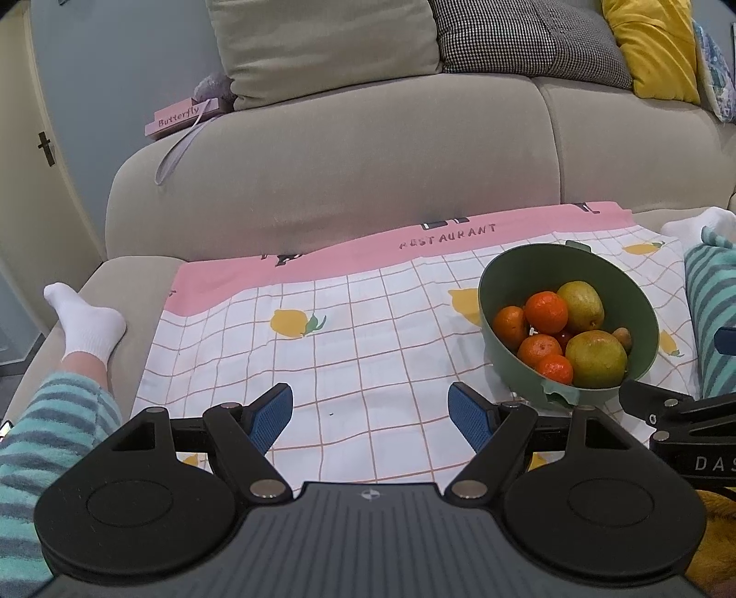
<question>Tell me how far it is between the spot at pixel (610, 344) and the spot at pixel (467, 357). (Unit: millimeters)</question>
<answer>Around 154 millimeters.</answer>
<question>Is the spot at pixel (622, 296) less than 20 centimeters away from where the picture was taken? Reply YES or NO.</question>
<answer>NO</answer>
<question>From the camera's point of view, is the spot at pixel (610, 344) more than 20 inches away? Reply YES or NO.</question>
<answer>NO</answer>
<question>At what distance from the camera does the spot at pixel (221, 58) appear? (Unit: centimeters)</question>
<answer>About 51.8 centimeters.</answer>
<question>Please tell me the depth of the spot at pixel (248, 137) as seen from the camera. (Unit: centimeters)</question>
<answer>I'd estimate 55.2 centimeters.</answer>
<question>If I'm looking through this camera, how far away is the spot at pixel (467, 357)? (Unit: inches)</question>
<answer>The depth is 13.9 inches.</answer>
